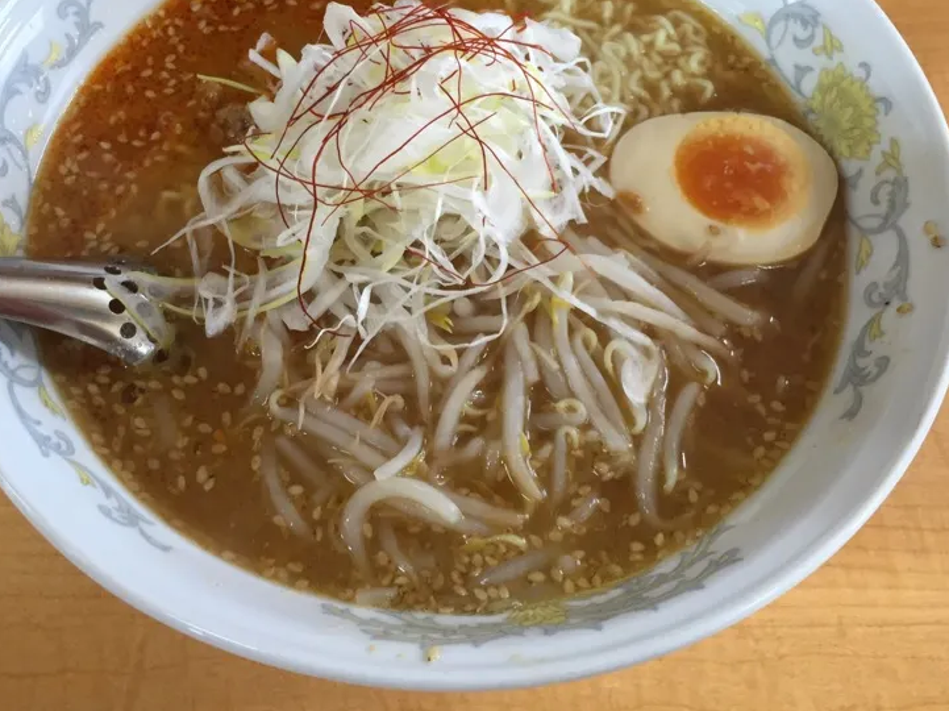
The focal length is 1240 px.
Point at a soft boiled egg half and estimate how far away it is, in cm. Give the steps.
Pixel: (725, 186)
Opposite edges: (610, 167), (831, 202)
Size in the image = √((831 − 610)² + (202 − 167)²) = 224 px
Real size ≈ 4.9 cm
Distance = focal length × real size / size in the image = 1240 × 4.9 / 224 = 27.1 cm
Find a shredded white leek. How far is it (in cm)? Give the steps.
Pixel: (406, 167)
Opposite edges: (200, 278), (587, 77)
Size in the image = √((587 − 200)² + (278 − 77)²) = 436 px
Real size ≈ 9.5 cm
Distance = focal length × real size / size in the image = 1240 × 9.5 / 436 = 27.0 cm
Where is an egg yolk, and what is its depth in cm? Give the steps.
Pixel: (733, 177)
Opposite edges: (675, 150), (787, 200)
Size in the image = √((787 − 675)² + (200 − 150)²) = 123 px
Real size ≈ 2.7 cm
Distance = focal length × real size / size in the image = 1240 × 2.7 / 123 = 27.2 cm
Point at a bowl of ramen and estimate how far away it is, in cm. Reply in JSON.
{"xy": [448, 245], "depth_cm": 26.6}
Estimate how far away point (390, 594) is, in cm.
23.3
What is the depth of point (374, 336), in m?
0.263
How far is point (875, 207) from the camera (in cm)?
26.2
